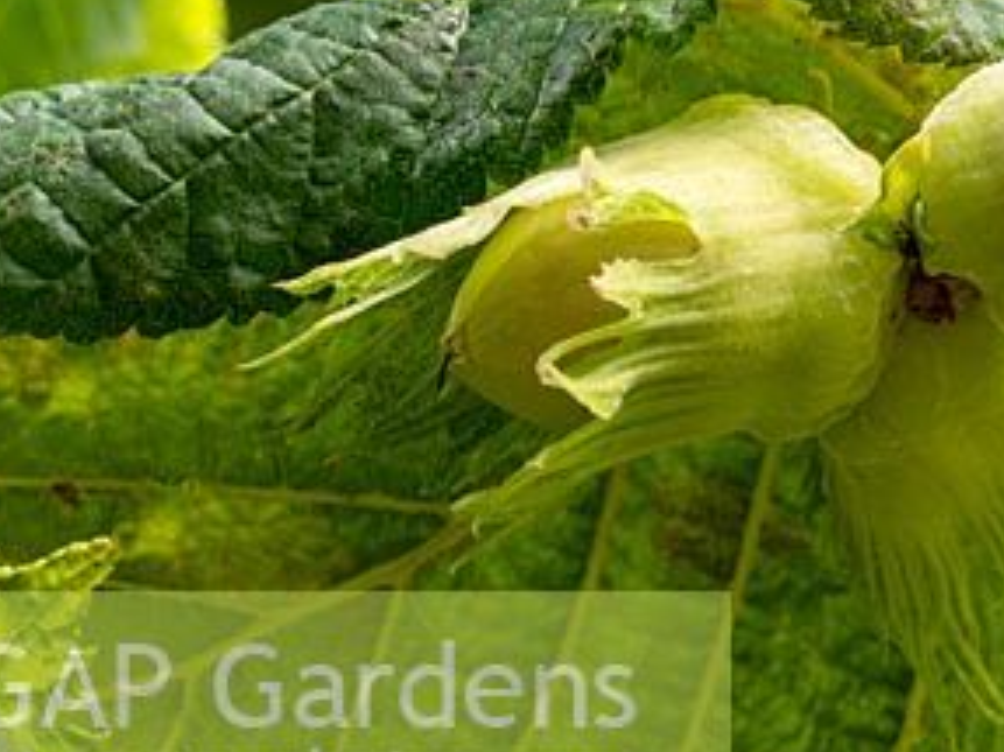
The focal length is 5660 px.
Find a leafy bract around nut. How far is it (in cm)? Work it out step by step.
Pixel: (687, 288)
Edge pixels: (456, 369), (883, 222)
Size in the image = √((883 − 456)² + (369 − 222)²) = 452 px
Actual size ≈ 2.8 cm
Distance = focal length × actual size ÷ size in the image = 5660 × 2.8 ÷ 452 = 35.1 cm
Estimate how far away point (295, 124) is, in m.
0.358
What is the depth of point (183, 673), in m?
0.381
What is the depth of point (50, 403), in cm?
37.8
